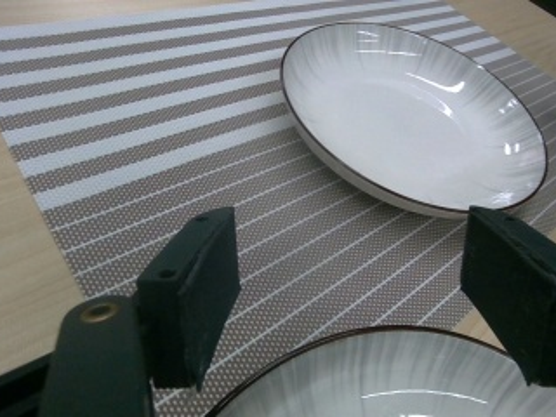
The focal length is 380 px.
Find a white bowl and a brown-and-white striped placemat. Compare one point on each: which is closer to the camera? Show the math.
White bowl: pixel (412, 122), depth ≈ 27.3 cm
Brown-and-white striped placemat: pixel (134, 99), depth ≈ 22.5 cm
Compare the depths: 22.5 < 27.3
Closer: brown-and-white striped placemat
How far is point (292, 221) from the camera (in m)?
0.200
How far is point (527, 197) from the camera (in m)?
0.210
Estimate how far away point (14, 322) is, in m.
0.140
